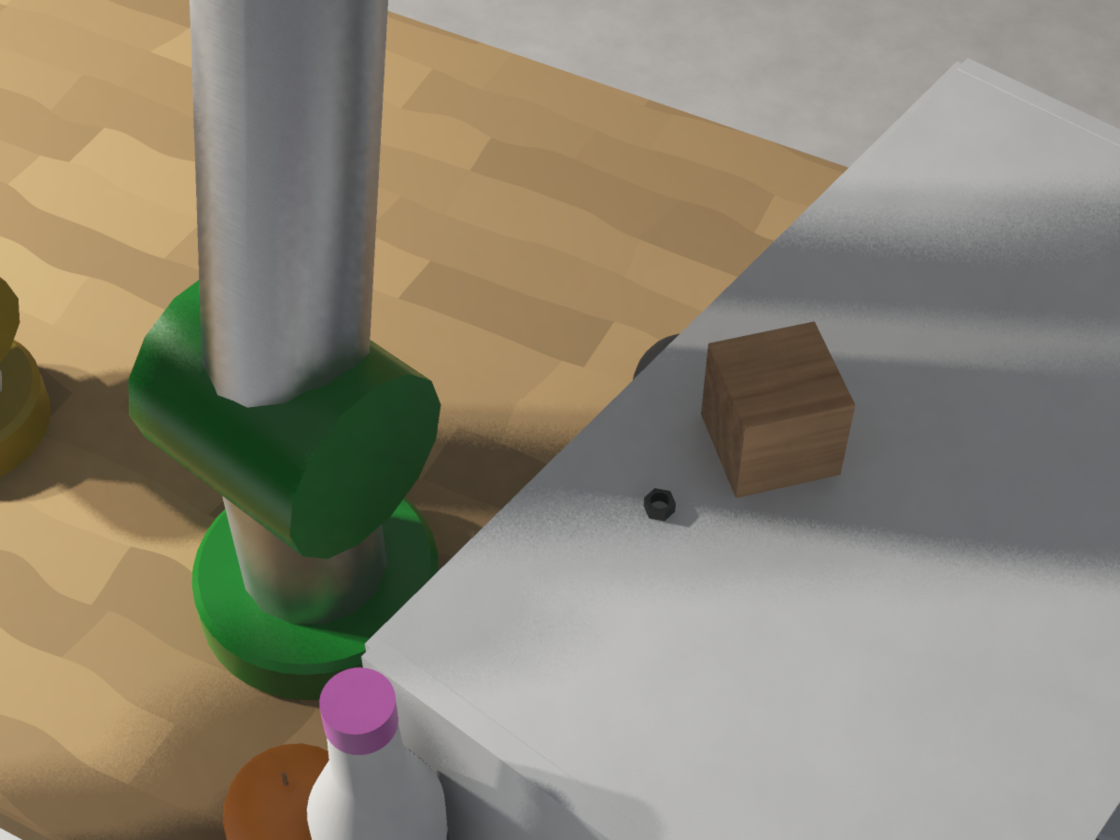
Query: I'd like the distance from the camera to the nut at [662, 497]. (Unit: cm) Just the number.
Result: 80.6
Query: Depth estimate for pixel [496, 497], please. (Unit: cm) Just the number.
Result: 103.9
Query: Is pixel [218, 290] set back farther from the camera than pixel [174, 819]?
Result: No.
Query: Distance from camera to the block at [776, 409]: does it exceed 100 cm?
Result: No.
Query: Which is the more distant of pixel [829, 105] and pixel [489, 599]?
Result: pixel [829, 105]
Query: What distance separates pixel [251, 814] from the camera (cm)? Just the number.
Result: 84.7
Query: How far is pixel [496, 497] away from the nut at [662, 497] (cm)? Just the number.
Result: 24.8
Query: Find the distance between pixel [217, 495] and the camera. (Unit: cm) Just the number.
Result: 104.0
